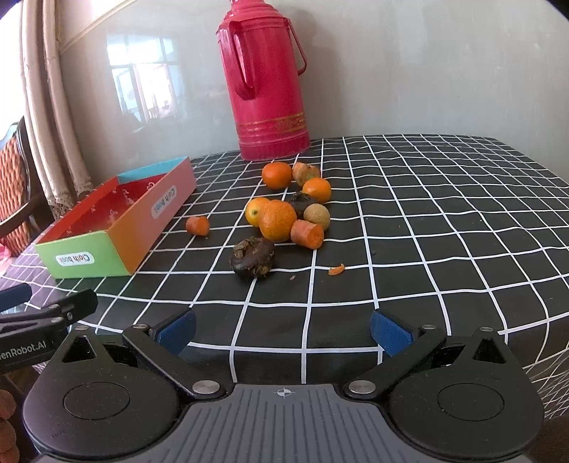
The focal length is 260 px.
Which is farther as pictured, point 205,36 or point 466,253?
point 205,36

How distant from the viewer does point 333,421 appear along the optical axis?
4.5cm

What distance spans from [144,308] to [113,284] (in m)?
0.070

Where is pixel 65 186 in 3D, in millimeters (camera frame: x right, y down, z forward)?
(-677, -188, 612)

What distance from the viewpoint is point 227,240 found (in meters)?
0.272

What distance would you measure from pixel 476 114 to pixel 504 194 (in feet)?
1.268

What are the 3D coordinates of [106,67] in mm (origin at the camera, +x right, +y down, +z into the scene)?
(-511, -521, 514)

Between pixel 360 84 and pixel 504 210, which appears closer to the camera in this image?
pixel 504 210

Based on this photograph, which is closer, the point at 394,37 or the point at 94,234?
the point at 94,234

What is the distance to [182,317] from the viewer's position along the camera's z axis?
11.0 cm

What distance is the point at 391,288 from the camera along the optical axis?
17.7 centimetres

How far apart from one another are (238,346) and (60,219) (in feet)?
1.124

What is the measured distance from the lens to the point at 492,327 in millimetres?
127

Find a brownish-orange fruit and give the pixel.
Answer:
(305, 172)

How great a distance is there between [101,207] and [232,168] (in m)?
0.253

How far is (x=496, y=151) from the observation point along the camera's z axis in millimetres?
397

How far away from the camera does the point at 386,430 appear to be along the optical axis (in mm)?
41

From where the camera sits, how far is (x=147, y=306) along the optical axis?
0.678 ft
